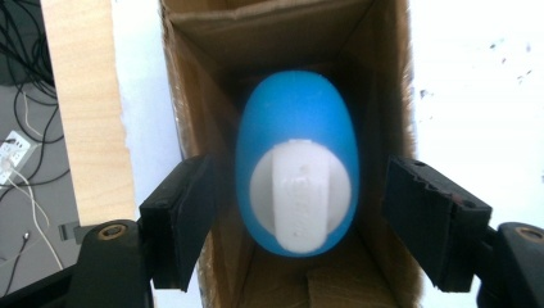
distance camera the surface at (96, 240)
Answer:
Approx. 6.2 centimeters.
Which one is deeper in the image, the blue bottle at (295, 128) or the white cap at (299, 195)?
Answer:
The blue bottle.
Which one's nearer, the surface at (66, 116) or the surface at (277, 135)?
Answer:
The surface at (277, 135).
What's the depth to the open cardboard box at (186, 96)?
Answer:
Approx. 12.5 centimeters.
